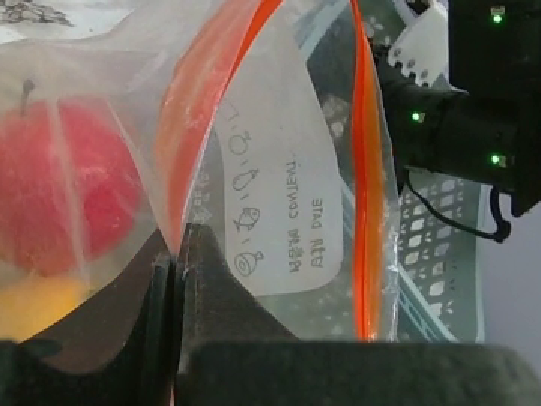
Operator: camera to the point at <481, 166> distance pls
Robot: about 36.9 centimetres
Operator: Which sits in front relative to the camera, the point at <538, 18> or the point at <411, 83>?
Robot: the point at <538, 18>
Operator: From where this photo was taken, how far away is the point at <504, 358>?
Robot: about 3.5 centimetres
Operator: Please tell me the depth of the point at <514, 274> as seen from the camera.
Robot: about 81.4 centimetres
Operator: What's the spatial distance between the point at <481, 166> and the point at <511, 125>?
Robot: about 3.0 centimetres
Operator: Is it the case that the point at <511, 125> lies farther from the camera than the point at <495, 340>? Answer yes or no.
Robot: no
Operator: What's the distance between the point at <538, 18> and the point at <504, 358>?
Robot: about 33.1 centimetres
